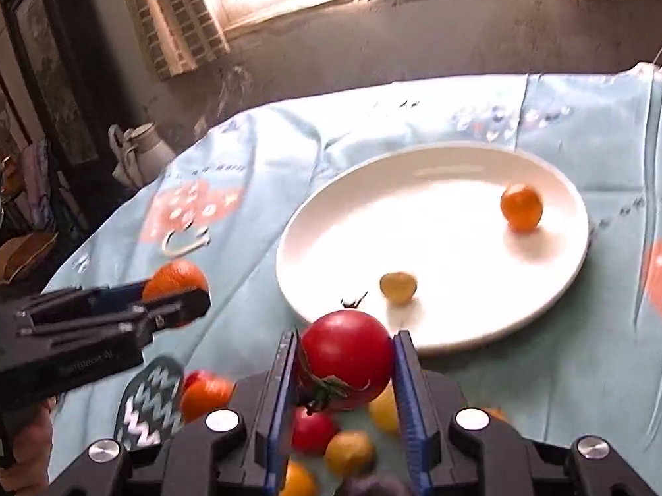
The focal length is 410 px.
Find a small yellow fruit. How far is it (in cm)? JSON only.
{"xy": [381, 410], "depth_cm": 21.4}
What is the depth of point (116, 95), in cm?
146.6
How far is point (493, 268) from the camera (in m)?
0.30
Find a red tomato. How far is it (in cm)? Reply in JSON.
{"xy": [348, 351], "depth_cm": 11.2}
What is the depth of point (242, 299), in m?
0.36
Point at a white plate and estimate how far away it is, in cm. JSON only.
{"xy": [421, 211], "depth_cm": 38.1}
